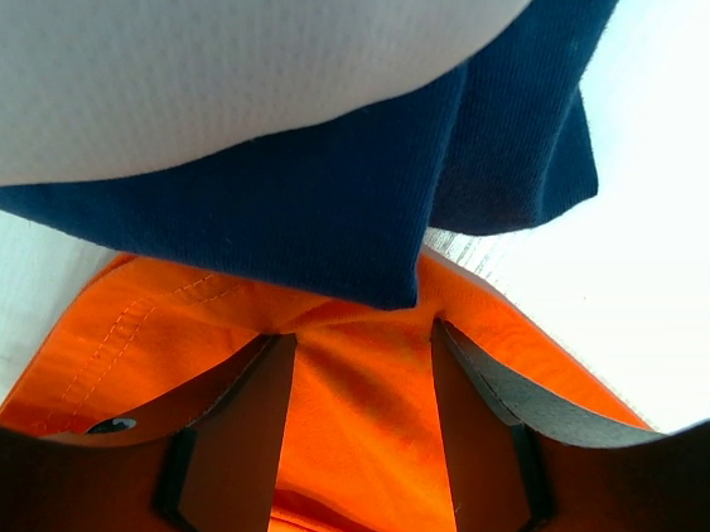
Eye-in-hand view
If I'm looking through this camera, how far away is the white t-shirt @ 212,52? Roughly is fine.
4 centimetres
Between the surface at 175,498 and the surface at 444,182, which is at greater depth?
the surface at 444,182
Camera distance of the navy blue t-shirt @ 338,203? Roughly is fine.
7 centimetres
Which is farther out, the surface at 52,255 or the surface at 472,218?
the surface at 52,255
